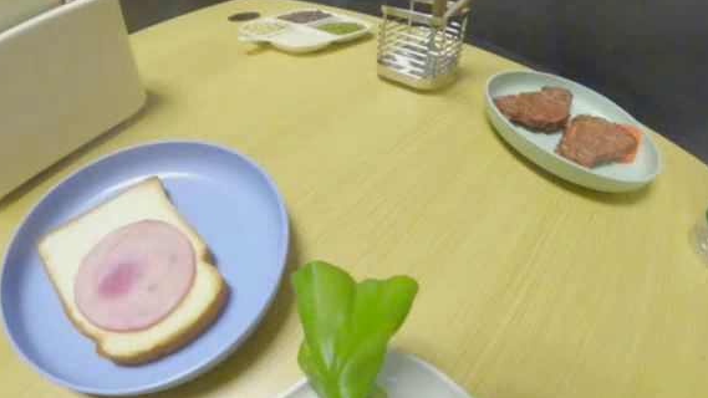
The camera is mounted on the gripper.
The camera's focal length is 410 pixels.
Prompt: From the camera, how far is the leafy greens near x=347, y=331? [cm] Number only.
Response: 13.8

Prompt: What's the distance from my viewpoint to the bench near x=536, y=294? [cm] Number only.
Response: 26.1

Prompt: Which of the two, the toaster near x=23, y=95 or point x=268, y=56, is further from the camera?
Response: point x=268, y=56

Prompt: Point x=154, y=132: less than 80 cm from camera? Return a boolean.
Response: True

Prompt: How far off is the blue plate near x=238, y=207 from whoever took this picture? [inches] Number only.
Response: 11.0

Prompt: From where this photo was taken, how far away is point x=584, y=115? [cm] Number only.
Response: 39.4

